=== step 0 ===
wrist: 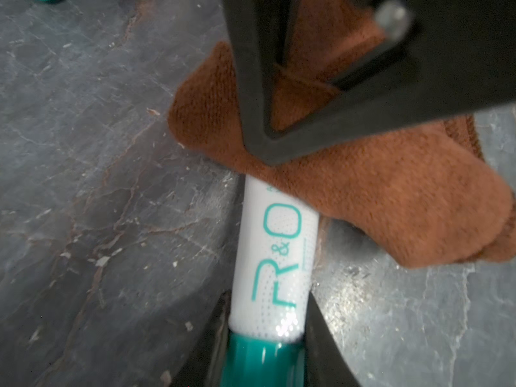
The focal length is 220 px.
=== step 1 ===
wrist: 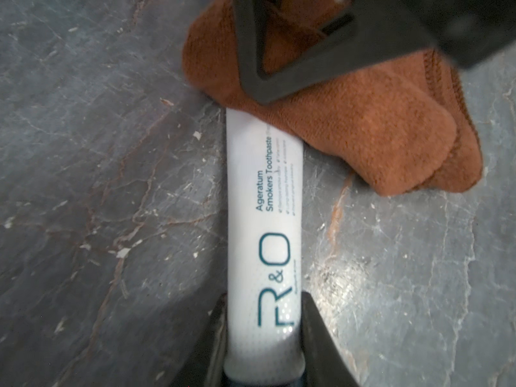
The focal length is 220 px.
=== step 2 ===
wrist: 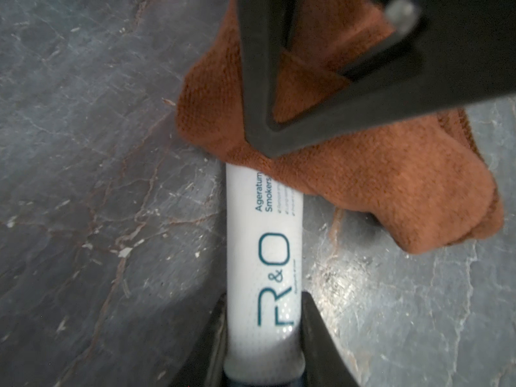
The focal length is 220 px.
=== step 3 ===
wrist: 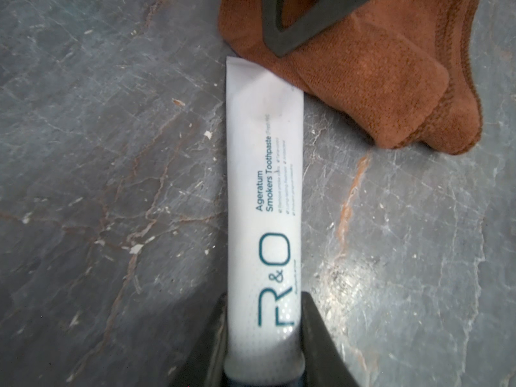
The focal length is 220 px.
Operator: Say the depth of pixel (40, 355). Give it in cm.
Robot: 8.6 centimetres
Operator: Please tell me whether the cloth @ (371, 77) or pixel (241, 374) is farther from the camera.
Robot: The cloth @ (371, 77)
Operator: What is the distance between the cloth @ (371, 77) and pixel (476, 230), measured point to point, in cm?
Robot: 11.0 centimetres
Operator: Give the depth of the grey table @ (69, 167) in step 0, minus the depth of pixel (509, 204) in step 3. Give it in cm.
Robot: -2.8 centimetres
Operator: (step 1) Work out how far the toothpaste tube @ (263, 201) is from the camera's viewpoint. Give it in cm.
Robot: 9.1 centimetres
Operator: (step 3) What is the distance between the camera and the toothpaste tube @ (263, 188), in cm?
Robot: 9.5 centimetres
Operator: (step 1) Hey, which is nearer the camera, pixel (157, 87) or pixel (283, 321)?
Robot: Pixel (283, 321)
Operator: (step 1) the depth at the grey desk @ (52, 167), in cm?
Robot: 10.3 centimetres
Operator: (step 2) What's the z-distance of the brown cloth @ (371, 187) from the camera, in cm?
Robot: 8.0 centimetres
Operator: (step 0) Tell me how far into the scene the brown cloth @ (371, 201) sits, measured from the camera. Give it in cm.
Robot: 8.0 centimetres
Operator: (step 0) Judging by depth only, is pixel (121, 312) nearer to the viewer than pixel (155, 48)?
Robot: Yes
